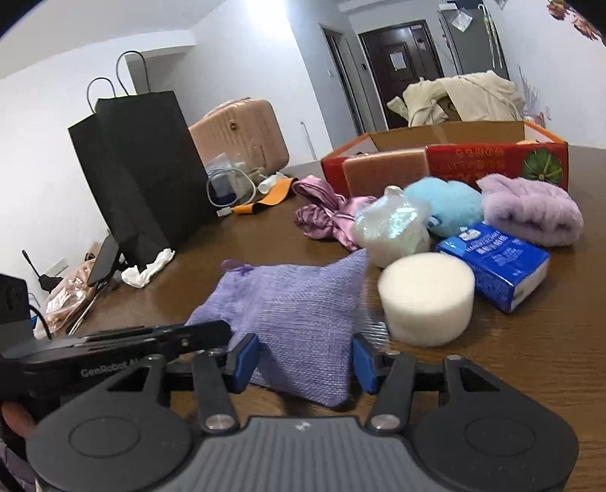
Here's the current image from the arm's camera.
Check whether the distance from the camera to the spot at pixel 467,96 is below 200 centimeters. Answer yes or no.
yes
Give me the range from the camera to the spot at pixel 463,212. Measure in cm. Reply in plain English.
The spot at pixel 463,212 appears at a camera distance of 21 centimeters.
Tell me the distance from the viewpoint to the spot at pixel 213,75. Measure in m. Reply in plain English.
Relative to the camera, the spot at pixel 213,75 sits at a depth of 2.68 meters.
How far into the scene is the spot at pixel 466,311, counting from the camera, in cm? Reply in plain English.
The spot at pixel 466,311 lies at roughly 14 centimeters from the camera.
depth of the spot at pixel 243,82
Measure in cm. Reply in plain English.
The spot at pixel 243,82 appears at a camera distance of 261 centimeters.
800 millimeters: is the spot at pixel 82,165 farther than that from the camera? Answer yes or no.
no
